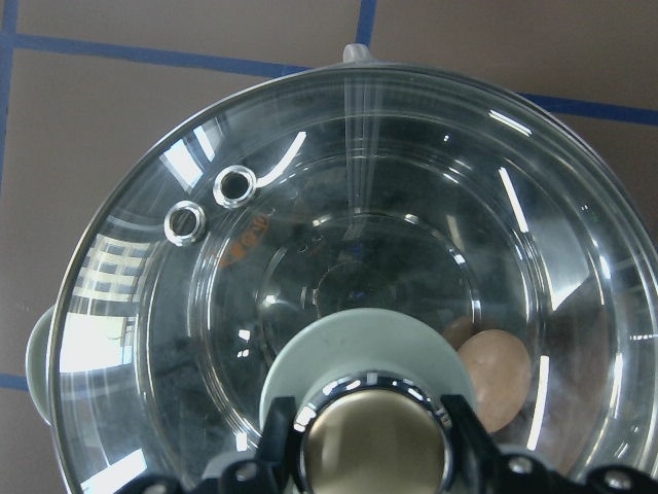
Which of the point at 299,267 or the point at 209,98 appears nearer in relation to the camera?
the point at 299,267

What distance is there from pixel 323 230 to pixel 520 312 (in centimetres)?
11.3

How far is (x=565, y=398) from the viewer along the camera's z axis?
227 mm

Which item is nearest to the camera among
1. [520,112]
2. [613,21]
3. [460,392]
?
[460,392]

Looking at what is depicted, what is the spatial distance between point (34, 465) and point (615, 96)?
0.481m

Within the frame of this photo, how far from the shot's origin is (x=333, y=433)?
0.422ft

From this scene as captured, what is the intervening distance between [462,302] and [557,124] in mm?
114

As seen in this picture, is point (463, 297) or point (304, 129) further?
point (463, 297)

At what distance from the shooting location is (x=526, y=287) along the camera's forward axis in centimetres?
24.4

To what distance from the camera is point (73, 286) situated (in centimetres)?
18.5

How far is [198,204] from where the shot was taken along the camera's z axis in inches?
8.44

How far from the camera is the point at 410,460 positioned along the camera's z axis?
12.7 centimetres

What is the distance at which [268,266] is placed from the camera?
0.255 m

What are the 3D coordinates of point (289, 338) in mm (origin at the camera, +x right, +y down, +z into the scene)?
(-25, 52, 262)

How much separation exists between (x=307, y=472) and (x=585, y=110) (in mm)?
300

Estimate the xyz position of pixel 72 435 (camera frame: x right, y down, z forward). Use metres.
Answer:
(-0.101, 0.074, 0.181)

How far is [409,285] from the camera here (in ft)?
0.876

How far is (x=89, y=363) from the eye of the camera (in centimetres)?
19.2

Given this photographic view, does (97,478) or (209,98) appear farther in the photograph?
(209,98)

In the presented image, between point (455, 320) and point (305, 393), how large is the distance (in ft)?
0.446

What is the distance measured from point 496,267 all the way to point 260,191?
12.8 centimetres

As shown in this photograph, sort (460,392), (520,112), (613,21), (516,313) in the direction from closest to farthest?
(460,392) → (520,112) → (516,313) → (613,21)

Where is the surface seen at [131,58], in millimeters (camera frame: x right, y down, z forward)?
(-140, -127, 325)
